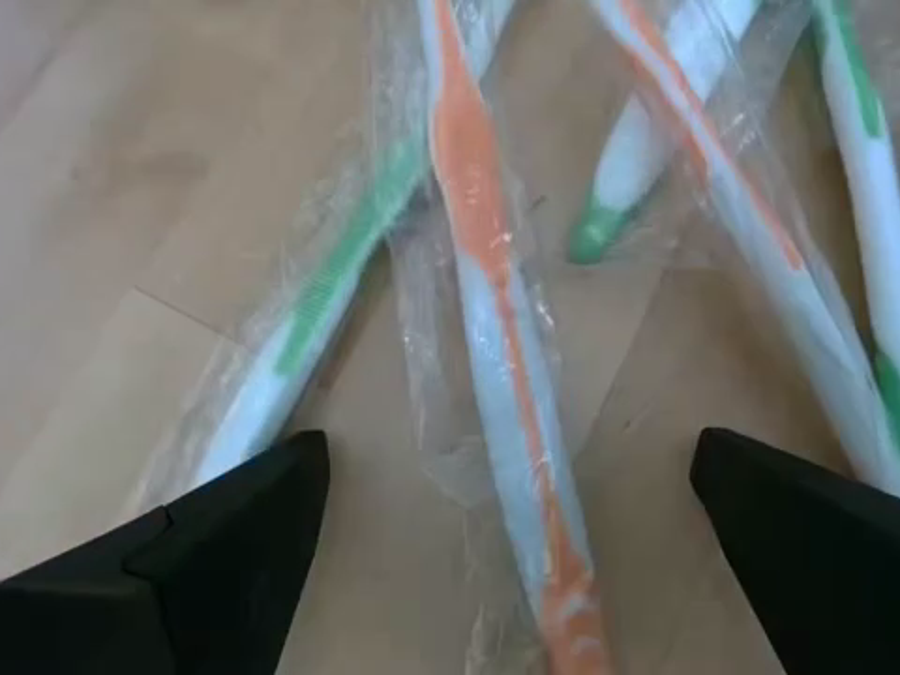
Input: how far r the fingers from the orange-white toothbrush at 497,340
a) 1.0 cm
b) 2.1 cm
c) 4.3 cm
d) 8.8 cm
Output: b) 2.1 cm
